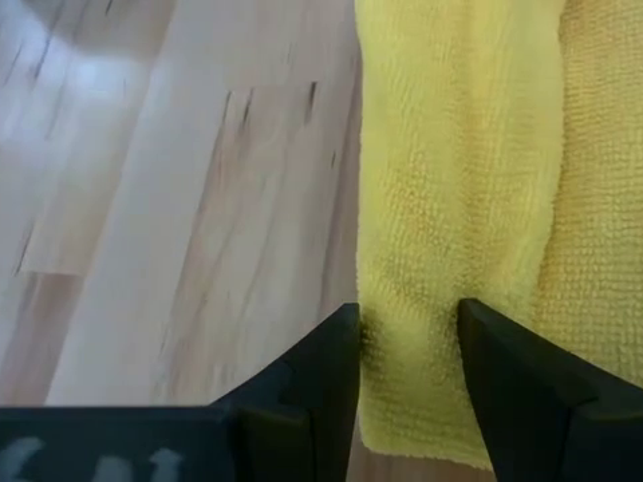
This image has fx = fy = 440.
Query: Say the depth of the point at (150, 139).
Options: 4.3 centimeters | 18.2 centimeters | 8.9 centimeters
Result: 18.2 centimeters
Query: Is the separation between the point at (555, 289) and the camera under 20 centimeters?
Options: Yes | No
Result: Yes
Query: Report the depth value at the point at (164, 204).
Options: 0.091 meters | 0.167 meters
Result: 0.167 meters
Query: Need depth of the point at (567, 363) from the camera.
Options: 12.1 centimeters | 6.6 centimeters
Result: 6.6 centimeters
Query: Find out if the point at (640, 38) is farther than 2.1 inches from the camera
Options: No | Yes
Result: Yes
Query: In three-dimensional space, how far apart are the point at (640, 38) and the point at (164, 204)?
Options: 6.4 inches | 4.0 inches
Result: 6.4 inches
